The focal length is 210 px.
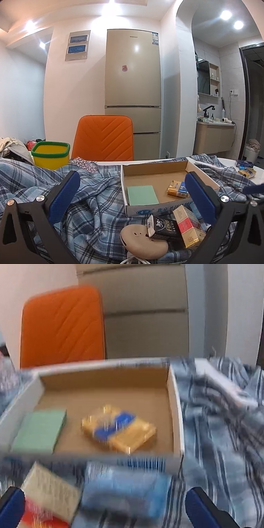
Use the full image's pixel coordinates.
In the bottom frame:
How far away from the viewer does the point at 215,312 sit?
4.020 ft

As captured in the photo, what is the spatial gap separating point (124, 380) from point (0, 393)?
26.3 cm

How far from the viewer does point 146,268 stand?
0.868 meters

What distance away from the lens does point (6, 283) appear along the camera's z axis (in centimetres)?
130.3

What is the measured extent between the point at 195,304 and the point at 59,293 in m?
1.166

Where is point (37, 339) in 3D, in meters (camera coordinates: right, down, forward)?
(-0.330, -0.215, 0.681)

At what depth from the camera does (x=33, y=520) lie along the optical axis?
13.9 cm

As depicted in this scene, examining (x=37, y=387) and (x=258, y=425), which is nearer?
(x=258, y=425)

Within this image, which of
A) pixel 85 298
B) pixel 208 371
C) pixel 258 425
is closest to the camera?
pixel 258 425

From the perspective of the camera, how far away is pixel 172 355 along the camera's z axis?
3.680ft

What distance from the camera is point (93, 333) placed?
594 mm

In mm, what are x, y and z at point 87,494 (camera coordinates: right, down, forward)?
(-39, 89, 171)

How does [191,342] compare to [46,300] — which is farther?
[191,342]

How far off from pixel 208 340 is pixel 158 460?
58.25 inches

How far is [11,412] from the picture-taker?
280 millimetres

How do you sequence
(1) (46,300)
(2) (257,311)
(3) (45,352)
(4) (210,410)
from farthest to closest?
(2) (257,311)
(3) (45,352)
(1) (46,300)
(4) (210,410)

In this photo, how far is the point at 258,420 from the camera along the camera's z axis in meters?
0.228

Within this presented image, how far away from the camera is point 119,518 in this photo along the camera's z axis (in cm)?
17.6

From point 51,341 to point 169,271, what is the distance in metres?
0.652

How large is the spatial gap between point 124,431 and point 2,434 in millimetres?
172

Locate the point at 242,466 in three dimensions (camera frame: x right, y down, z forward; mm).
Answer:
(131, 75, 208)

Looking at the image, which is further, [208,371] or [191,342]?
[191,342]

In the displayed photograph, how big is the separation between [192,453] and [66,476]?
0.494ft
